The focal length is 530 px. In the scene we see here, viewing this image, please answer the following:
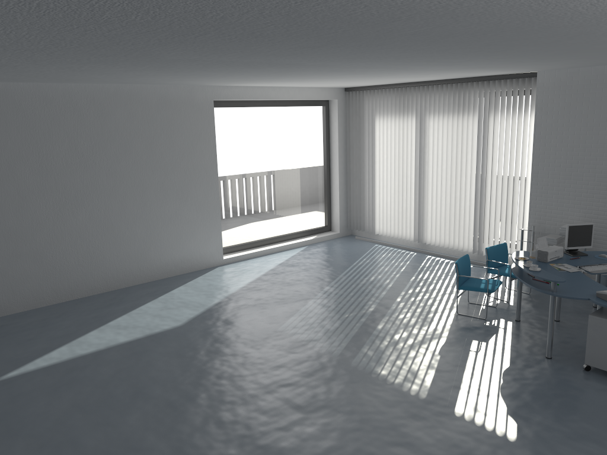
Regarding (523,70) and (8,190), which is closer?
(8,190)

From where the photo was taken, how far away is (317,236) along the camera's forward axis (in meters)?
11.3

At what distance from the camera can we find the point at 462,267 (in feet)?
23.1

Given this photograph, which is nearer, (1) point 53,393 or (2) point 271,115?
(1) point 53,393

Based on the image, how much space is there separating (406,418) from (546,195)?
501 centimetres

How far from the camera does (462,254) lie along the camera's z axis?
970 centimetres

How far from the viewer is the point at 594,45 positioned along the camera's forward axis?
484cm

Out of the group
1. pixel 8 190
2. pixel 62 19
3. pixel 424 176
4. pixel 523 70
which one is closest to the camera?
pixel 62 19

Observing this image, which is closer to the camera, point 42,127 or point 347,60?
point 347,60

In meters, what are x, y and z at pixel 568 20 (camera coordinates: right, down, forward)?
(1.72, -1.35, 3.42)

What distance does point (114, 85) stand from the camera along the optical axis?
799cm

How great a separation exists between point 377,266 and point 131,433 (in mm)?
5646

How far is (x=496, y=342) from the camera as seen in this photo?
6.11 meters

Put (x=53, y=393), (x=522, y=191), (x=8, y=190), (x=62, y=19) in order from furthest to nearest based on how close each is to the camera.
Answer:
1. (x=522, y=191)
2. (x=8, y=190)
3. (x=53, y=393)
4. (x=62, y=19)

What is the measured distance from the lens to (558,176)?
26.1 feet

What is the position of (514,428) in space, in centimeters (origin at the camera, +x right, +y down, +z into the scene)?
(178, 170, 445)

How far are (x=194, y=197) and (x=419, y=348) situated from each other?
4872 mm

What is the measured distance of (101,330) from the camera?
6.80 m

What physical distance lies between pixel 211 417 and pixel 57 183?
4.64 meters

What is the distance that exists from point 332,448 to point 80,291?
5363mm

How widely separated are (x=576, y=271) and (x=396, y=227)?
4729 mm

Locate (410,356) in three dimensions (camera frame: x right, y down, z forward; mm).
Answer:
(1184, 1433, 5815)

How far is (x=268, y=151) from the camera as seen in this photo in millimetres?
10430
